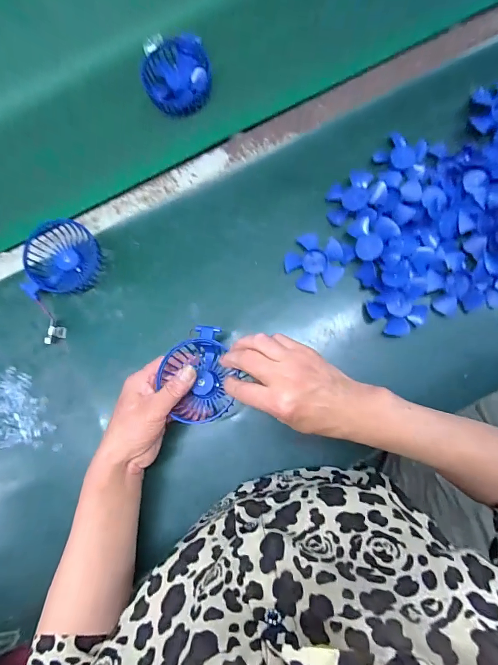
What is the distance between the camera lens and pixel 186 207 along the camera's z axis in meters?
0.475

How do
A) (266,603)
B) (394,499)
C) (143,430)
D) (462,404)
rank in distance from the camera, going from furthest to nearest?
(462,404) > (143,430) > (394,499) > (266,603)

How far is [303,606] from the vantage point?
0.233 m

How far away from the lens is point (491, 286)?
1.417ft

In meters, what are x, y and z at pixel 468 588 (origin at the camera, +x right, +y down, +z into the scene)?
(0.135, 0.157, 0.214)

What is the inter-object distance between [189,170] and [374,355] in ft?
1.108

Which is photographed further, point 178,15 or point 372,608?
point 178,15

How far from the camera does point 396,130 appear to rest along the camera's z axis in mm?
470

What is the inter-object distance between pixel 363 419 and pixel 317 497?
8.1 centimetres

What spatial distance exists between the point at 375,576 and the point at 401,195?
0.398m

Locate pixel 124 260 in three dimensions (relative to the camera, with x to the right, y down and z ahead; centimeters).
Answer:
(-15.9, -9.1, 46.5)

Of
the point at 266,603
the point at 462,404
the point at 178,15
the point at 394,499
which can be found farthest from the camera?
the point at 178,15

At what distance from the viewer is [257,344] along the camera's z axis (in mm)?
336

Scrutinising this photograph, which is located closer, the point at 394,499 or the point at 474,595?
the point at 474,595

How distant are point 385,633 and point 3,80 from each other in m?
0.715

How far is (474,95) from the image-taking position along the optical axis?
1.547 ft

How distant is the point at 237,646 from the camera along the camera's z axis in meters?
0.215

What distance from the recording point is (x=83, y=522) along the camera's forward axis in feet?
1.139

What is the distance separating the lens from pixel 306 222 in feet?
1.512

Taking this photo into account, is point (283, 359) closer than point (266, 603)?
No

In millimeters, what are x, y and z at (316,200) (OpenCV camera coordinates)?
(86, -167, 463)

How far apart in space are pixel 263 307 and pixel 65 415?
0.280 metres

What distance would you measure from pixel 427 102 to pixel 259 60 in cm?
27.7
